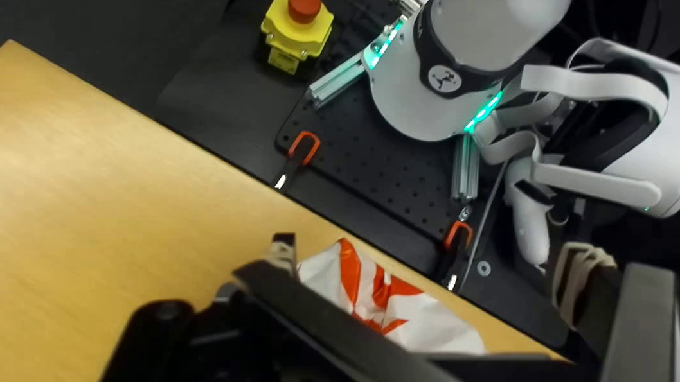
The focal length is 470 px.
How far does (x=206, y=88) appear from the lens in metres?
0.580

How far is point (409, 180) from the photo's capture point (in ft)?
1.939

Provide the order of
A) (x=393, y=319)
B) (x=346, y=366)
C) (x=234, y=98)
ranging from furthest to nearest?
(x=234, y=98) → (x=393, y=319) → (x=346, y=366)

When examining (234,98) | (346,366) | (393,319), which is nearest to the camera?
(346,366)

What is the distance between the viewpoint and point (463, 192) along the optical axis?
1.905 feet

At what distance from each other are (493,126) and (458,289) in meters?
0.207

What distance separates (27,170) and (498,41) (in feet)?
1.488

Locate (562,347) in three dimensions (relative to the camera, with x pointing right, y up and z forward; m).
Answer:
(0.285, -0.201, 0.613)

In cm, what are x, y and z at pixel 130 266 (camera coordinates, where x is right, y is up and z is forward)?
(-19.3, -6.9, 43.2)

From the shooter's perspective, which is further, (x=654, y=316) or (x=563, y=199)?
(x=563, y=199)

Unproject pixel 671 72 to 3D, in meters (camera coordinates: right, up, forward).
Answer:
(0.352, 0.126, 0.503)

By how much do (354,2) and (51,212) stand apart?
0.444 meters

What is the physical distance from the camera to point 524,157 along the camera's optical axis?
552 mm

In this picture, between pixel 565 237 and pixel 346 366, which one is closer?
pixel 346 366

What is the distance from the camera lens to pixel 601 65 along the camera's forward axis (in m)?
0.527

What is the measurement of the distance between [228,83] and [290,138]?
0.107m

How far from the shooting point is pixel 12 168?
43.1cm

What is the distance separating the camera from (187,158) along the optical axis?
47.7 centimetres

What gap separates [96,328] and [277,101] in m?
0.327

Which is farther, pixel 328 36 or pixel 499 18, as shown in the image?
pixel 328 36

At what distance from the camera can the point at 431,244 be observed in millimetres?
586

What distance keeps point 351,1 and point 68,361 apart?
525 millimetres

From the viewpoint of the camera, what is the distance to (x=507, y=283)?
23.83 inches
